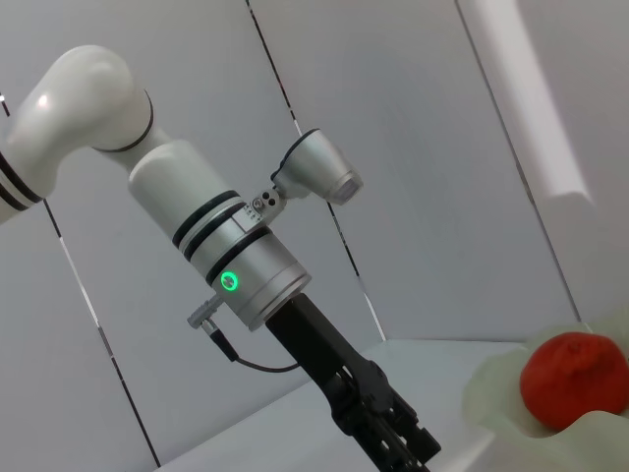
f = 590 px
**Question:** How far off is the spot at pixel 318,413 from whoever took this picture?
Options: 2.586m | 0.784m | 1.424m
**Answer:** 0.784m

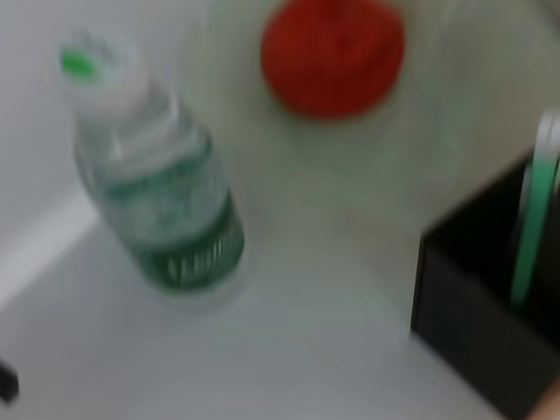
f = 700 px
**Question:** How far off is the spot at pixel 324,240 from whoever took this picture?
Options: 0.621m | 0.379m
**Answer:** 0.379m

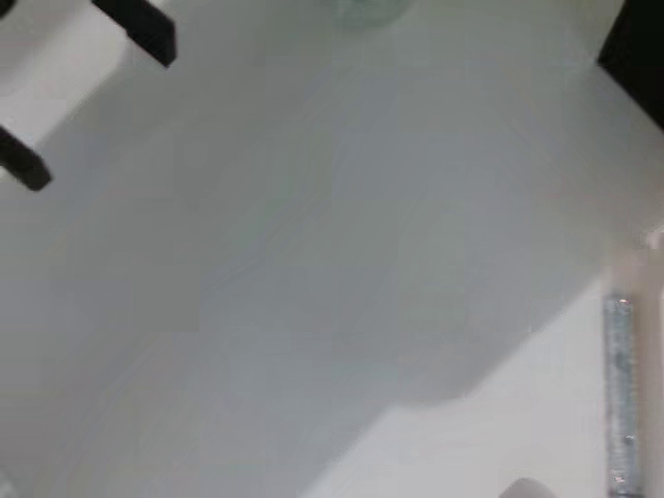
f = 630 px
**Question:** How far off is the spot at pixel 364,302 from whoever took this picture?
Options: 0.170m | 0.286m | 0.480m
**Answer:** 0.286m

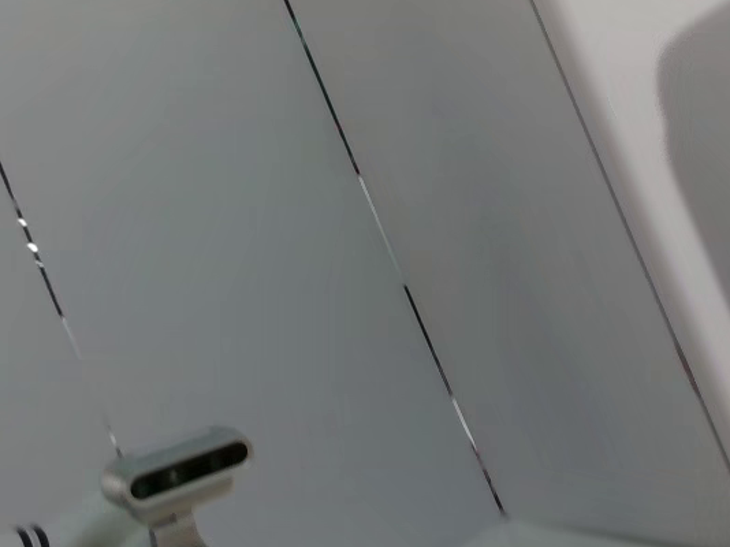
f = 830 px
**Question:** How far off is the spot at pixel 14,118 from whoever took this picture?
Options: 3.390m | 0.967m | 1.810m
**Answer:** 0.967m

